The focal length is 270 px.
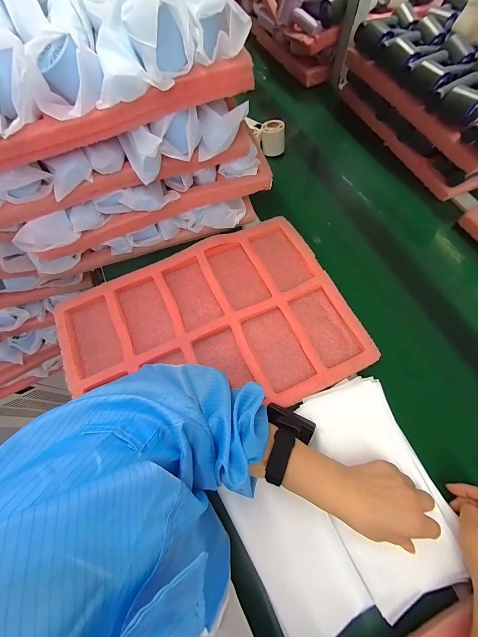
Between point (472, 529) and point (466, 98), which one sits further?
point (466, 98)

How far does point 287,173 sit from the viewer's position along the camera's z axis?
0.657 meters

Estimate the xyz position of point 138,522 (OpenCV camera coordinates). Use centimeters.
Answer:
(-6.6, 13.6, 17.8)

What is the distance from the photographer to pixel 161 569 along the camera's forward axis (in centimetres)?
18.1

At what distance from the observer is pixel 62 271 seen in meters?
0.507

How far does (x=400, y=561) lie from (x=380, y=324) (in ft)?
1.083

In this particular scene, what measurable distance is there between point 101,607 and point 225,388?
22.4 cm

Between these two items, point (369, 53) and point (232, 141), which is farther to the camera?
point (369, 53)

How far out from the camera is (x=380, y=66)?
1.953 feet

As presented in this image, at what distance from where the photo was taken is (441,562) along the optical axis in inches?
12.42

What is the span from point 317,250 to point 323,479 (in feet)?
1.330

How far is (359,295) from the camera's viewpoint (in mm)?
515

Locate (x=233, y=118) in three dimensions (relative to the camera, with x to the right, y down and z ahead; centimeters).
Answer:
(-0.8, -28.1, 37.9)

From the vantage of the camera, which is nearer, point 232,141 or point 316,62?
point 232,141

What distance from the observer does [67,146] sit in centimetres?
34.3

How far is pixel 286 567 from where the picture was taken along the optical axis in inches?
13.37

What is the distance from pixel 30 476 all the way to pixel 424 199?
803 millimetres

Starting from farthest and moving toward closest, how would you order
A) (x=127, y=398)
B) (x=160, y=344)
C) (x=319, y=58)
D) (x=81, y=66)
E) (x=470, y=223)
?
1. (x=319, y=58)
2. (x=470, y=223)
3. (x=160, y=344)
4. (x=81, y=66)
5. (x=127, y=398)

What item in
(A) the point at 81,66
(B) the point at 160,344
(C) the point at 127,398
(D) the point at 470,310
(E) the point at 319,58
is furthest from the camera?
(E) the point at 319,58

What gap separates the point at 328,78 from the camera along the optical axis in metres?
0.767

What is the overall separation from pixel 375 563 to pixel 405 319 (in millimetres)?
350

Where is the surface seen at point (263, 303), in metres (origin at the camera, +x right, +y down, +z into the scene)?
(0.044, -0.026, 0.473)

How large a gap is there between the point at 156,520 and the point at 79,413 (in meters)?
0.112
